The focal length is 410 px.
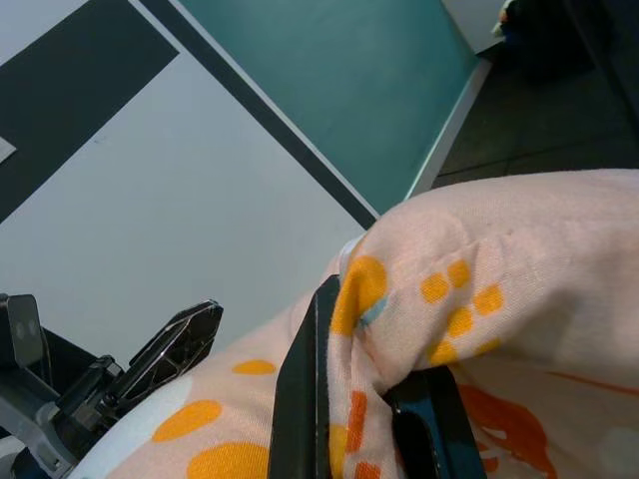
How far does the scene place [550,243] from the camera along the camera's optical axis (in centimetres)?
7.2

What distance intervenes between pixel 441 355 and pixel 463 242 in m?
0.020

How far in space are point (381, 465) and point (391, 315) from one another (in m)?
0.023

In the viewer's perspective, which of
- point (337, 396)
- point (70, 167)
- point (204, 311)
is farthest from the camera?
point (70, 167)

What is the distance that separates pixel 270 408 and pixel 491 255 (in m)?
0.054

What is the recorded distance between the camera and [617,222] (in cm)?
7.5

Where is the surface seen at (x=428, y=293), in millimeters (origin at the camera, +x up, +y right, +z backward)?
(-10, 18, -68)

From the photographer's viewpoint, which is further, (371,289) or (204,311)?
(204,311)

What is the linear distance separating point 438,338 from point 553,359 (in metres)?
0.028

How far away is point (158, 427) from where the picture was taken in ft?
0.298

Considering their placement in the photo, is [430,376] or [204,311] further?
[204,311]

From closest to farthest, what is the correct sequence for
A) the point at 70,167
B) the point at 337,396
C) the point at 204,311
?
the point at 337,396, the point at 204,311, the point at 70,167

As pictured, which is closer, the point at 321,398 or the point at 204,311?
the point at 321,398

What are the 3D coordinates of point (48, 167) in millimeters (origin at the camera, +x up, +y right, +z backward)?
(143, -586, -874)

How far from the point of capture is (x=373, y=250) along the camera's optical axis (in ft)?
0.247

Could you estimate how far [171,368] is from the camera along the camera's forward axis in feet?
0.808

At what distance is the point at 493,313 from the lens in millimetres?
69

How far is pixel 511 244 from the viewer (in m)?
0.072

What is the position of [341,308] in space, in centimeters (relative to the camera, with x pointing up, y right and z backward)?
(-1.3, 0.4, -7.1)

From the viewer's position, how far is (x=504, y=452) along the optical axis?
110 millimetres

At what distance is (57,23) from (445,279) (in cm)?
113.3

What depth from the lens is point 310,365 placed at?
0.073 meters
